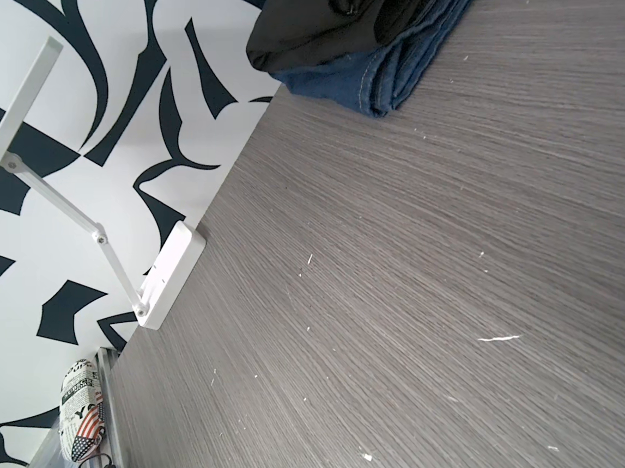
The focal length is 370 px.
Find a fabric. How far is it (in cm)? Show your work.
Pixel: (81, 416)
Opposite edges: (82, 359), (82, 460)
Apparent span = 460 - 359 = 101 px
Real span ≈ 14.8 cm
Depth = focal length × real span / apparent span = 370 × 14.8 / 101 = 54.2 cm
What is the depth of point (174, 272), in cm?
50.8
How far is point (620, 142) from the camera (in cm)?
22.2
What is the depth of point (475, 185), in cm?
27.5
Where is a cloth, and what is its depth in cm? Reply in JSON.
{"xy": [368, 81], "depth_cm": 33.7}
